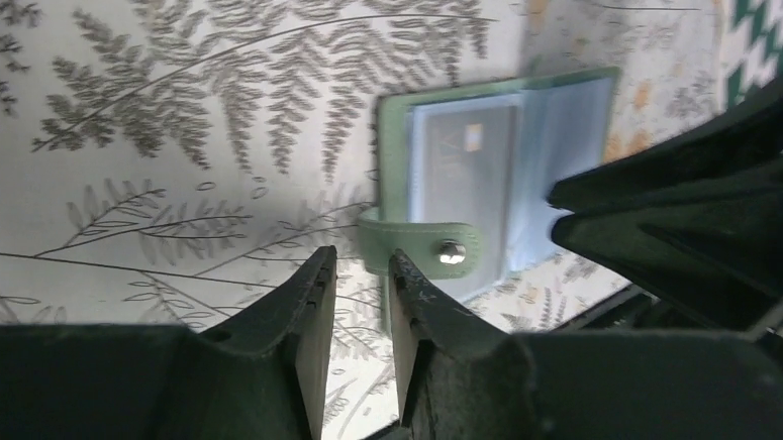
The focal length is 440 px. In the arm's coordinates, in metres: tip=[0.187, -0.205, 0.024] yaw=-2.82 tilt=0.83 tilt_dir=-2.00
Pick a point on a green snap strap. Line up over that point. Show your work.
Green snap strap: at (419, 248)
Spot straight below the gripper: (336, 243)
Error right in the image ~ 0.022 m
Error up in the image ~ -0.001 m
Image right, in the arm's axes = (cos(yaw), sin(yaw)) = (cos(-2.82), sin(-2.82)) = (-0.949, -0.316)
Image up, in the arm's axes = (-sin(yaw), cos(yaw)) = (0.316, -0.949)
Move = error right * image right + error up * image up = 0.022 * (-0.949, -0.316) + (-0.001) * (0.316, -0.949) = (-0.021, -0.006) m
Target = tip + move = (0.187, -0.205) + (-0.021, -0.006) = (0.166, -0.211) m
Length of the move = sqrt((-0.021)**2 + (-0.006)**2) = 0.022 m
Lined up before the move (within 0.02 m)? 0.022 >= 0.02, so no
